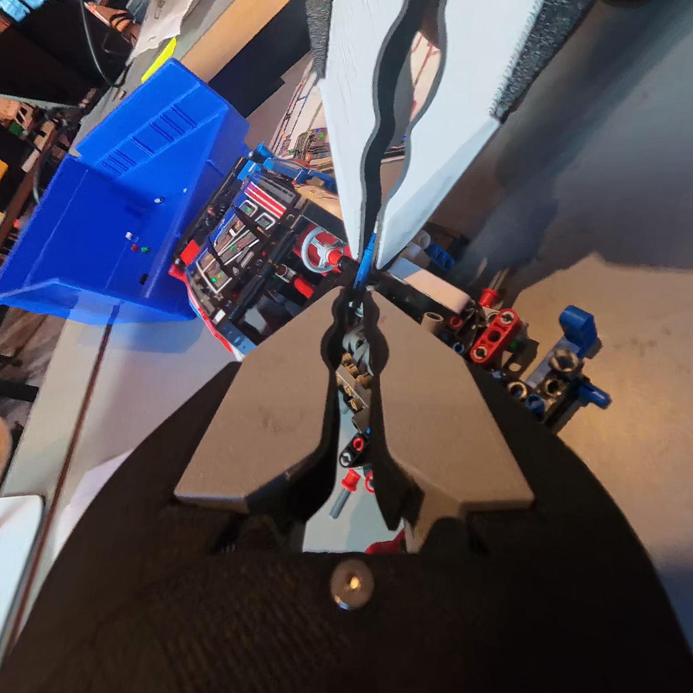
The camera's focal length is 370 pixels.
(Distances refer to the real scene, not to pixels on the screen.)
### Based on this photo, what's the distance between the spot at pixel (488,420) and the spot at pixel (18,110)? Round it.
Best guess: 622 centimeters.

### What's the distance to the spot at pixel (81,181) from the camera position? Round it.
Maybe 48 centimeters.

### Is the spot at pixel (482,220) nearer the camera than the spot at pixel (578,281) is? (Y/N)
N

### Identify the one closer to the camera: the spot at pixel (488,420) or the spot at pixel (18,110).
Closer: the spot at pixel (488,420)

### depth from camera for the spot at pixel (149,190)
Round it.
Close to 49 centimeters.

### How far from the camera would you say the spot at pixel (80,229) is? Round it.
The camera is 48 centimeters from the spot at pixel (80,229).

